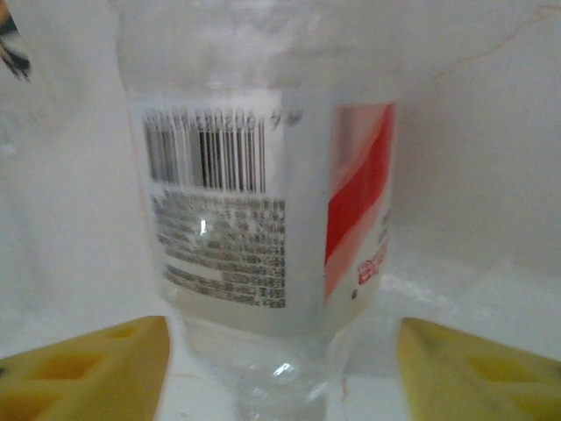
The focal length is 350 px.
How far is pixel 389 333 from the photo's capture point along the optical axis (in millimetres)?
131

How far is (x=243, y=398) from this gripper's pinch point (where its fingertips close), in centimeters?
9.8

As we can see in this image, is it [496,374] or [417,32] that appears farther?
[417,32]

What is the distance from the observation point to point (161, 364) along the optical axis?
90 millimetres

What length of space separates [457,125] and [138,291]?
16.0cm

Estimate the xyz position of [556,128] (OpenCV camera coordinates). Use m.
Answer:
(0.078, -0.023, 0.096)

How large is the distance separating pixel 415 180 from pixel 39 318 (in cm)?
23.5

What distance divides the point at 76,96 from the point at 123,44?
0.037m

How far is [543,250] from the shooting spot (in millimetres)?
105

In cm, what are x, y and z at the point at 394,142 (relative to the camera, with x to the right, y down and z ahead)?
(3.7, -2.2, 10.9)

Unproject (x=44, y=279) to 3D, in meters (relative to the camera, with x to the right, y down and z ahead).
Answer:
(-0.139, 0.041, 0.202)

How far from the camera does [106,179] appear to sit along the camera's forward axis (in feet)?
0.530

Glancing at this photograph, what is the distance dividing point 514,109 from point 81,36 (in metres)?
0.164

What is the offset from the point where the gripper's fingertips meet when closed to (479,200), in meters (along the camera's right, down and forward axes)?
(0.062, -0.037, 0.014)

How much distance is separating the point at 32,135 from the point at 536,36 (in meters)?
0.208

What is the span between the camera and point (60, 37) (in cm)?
14.8

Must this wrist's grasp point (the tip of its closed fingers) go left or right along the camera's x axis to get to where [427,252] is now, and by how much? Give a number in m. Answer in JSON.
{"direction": "right", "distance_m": 0.050}

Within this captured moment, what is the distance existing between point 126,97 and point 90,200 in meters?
0.057

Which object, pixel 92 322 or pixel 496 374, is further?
pixel 92 322

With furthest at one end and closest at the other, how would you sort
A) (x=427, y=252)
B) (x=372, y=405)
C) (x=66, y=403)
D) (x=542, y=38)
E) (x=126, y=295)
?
1. (x=126, y=295)
2. (x=372, y=405)
3. (x=427, y=252)
4. (x=542, y=38)
5. (x=66, y=403)

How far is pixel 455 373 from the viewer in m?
0.065

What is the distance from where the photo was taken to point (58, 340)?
0.703 ft

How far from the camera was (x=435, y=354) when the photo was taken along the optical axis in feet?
0.239

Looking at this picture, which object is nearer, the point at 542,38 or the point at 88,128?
the point at 542,38

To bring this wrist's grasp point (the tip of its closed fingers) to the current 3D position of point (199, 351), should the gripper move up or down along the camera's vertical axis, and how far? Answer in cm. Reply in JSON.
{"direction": "down", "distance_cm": 3.7}

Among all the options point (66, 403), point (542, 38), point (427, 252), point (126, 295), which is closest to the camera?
point (66, 403)

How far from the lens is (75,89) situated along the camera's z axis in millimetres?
153
